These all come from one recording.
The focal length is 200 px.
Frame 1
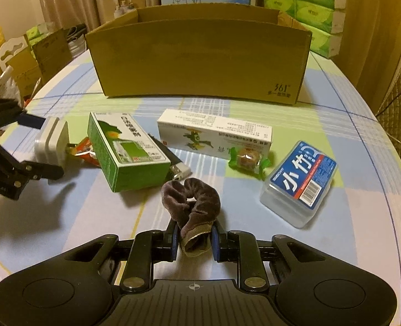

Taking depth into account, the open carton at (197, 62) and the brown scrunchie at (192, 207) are 224 mm apart.
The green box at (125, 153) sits 180 mm from the camera.
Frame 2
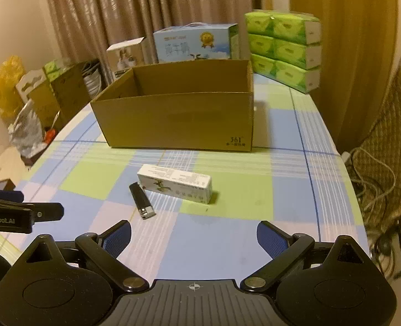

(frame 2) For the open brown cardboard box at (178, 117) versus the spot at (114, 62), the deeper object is the spot at (114, 62).
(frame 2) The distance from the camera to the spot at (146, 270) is 247 mm.
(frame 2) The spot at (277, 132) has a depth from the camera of 446 mm.
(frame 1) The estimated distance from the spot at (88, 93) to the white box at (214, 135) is 301 mm.
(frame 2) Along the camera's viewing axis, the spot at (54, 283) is 44 mm out.
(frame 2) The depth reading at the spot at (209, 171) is 380 mm.
